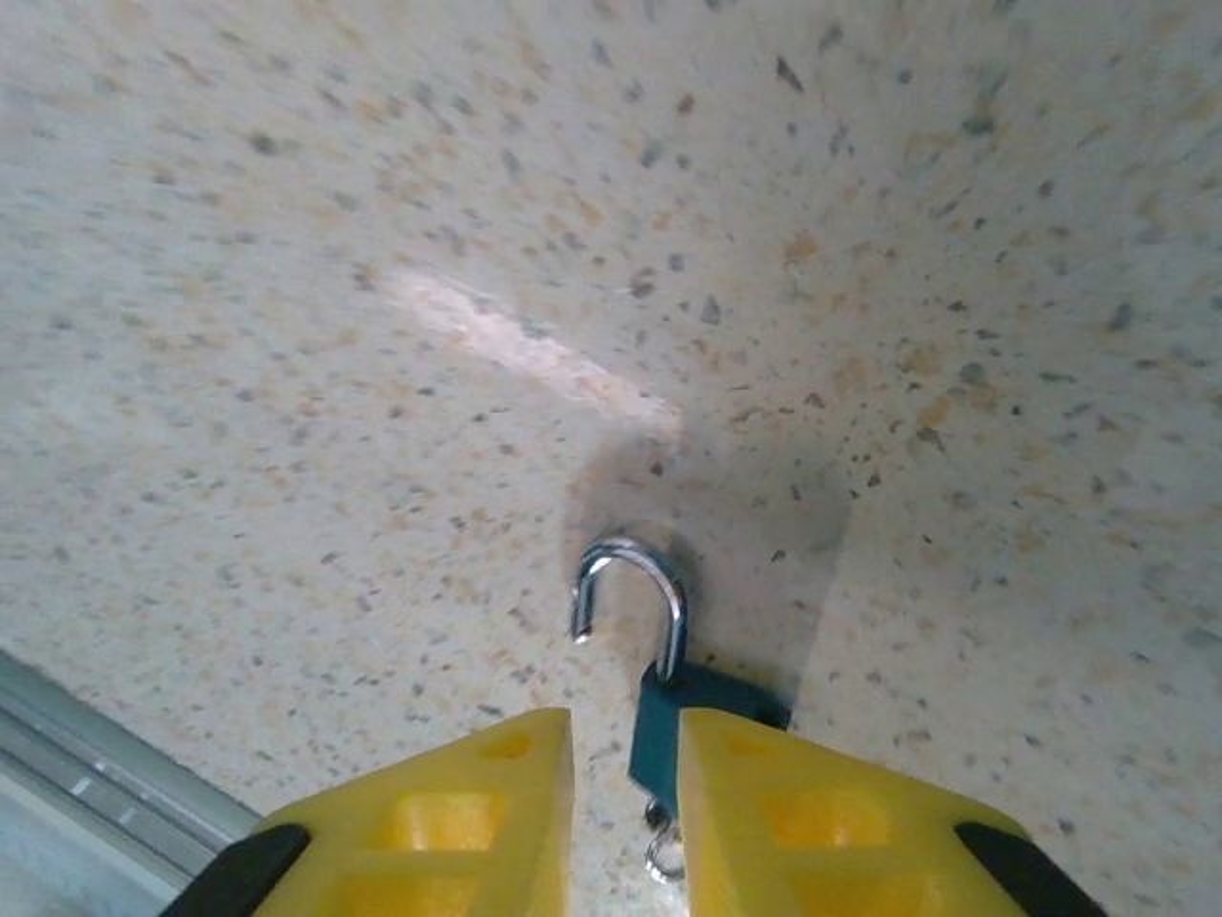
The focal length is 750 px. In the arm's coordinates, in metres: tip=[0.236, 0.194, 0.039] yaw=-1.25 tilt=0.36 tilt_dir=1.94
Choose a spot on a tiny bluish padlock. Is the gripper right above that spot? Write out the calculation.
Tiny bluish padlock: at (673, 682)
Going straight down, the gripper lands at: (689, 606)
Offset right in the picture ≈ -0.002 m
Offset up in the picture ≈ -0.014 m
Picture right, in the arm's axes = (cos(yaw), sin(yaw)) = (cos(-1.25), sin(-1.25)) = (0.315, -0.949)
Picture up, in the arm's axes = (-sin(yaw), cos(yaw)) = (0.949, 0.315)
Move = offset right × picture right + offset up × picture up = -0.002 × (0.315, -0.949) + (-0.014) × (0.949, 0.315) = (-0.014, -0.003) m
Goal = tip + move = (0.236, 0.194) + (-0.014, -0.003) = (0.222, 0.191) m
Length of the move = √((-0.014)² + (-0.003)²) = 0.014 m
Lined up (within 0.02 m)? 0.014 < 0.02, so yes
